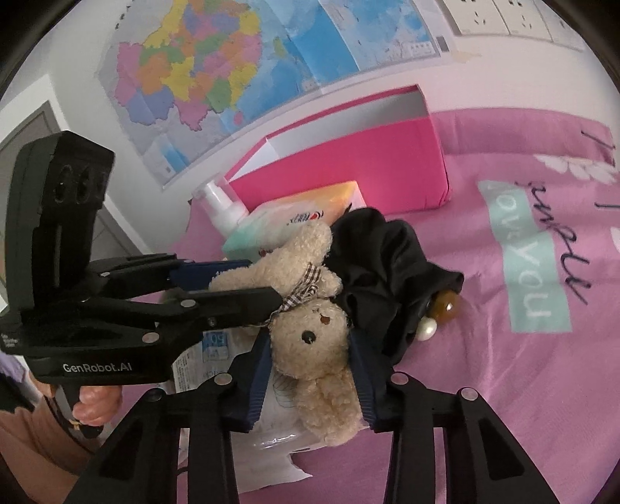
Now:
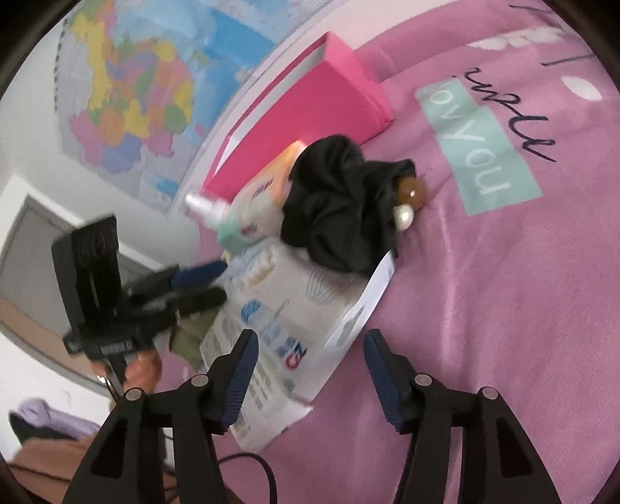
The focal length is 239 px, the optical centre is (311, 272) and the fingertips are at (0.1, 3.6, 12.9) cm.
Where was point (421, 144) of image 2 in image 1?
[484, 245]
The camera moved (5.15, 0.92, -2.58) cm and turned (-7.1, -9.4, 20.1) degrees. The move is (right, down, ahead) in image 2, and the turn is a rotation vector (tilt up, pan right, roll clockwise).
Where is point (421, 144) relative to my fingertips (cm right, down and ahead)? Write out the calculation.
Same point in image 1: (484, 245)
Lens distortion: too large to triangulate
Depth by eye: about 14.1 cm
Right of the camera: about 7.9 cm
Down from the camera: about -9.2 cm
From the fingertips = (right, down, depth) - fingertips = (7.9, -9.2, 14.1) - (0.1, 3.6, 12.9) = (7.8, -12.8, 1.2) cm
Is that point where the fingertips would close? no
